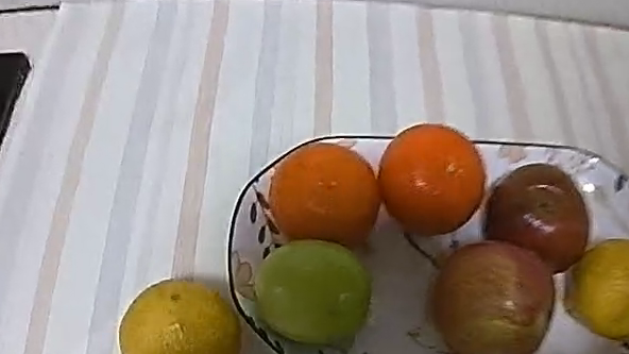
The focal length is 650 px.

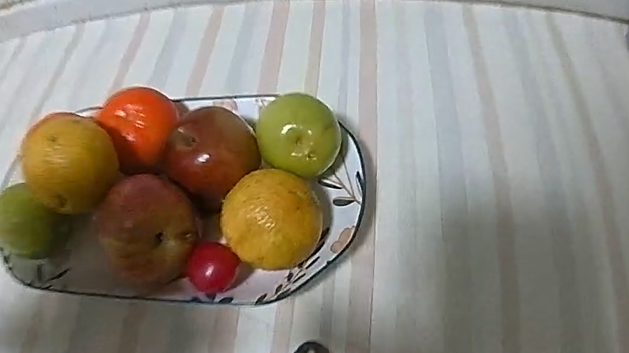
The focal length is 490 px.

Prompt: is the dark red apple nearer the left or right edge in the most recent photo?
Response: left

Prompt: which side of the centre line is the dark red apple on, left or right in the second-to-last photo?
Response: right

